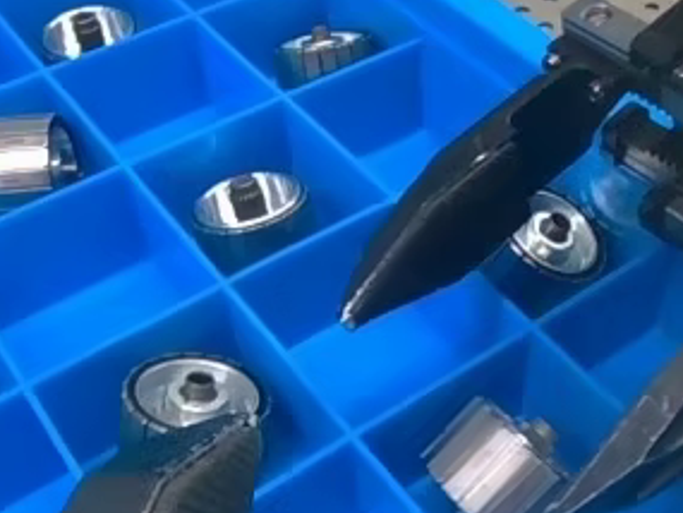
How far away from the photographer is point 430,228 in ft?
0.660

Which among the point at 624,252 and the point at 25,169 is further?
the point at 25,169

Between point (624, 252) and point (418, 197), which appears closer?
point (418, 197)

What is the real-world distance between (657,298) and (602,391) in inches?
1.95

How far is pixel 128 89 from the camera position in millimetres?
321

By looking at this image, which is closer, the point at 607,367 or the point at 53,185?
the point at 607,367

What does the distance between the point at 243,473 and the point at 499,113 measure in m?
0.131

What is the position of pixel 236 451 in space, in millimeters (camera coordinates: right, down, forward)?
(-11, 20, 96)

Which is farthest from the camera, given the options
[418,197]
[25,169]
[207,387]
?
[25,169]

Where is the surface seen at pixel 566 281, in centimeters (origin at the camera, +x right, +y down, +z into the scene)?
(6.0, 0.7, 24.7)

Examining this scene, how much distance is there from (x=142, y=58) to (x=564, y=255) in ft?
0.506

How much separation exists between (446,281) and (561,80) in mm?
50

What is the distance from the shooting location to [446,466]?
206mm

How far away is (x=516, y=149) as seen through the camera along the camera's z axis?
204 millimetres

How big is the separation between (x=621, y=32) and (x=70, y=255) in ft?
0.535

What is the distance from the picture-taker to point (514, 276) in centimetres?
24.9

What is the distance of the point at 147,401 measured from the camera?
0.737 ft

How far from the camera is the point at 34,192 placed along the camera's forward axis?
0.944ft

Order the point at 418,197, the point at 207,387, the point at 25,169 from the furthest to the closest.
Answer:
the point at 25,169 > the point at 207,387 > the point at 418,197

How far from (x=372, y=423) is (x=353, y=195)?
0.084 meters

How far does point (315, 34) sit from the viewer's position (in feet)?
1.088

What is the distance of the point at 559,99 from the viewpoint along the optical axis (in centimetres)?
20.3

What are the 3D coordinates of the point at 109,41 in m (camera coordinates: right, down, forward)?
(-0.077, -0.072, 0.339)
